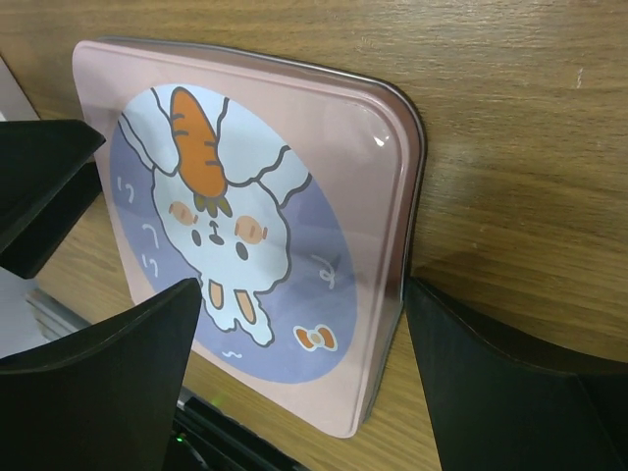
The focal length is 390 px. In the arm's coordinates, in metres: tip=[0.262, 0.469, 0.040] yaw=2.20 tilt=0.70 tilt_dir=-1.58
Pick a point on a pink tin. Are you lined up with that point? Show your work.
Pink tin: pixel (260, 176)
Where the gripper would land if lowered straight down: (320, 272)
Error right in the picture ~ -0.027 m
Error up in the picture ~ 0.037 m
Picture right, in the arm's axes = (cos(yaw), sin(yaw)) = (cos(2.20), sin(2.20)) = (-0.589, 0.808)
Picture up, in the arm's axes = (-sin(yaw), cos(yaw)) = (-0.808, -0.589)
Move = error right * picture right + error up * picture up = -0.027 * (-0.589, 0.808) + 0.037 * (-0.808, -0.589) = (-0.014, -0.044) m
Target = tip + move = (0.262, 0.469) + (-0.014, -0.044) = (0.248, 0.425) m
Length of the move = sqrt((-0.014)**2 + (-0.044)**2) = 0.046 m
Lined up (within 0.02 m)? 0.046 >= 0.02, so no
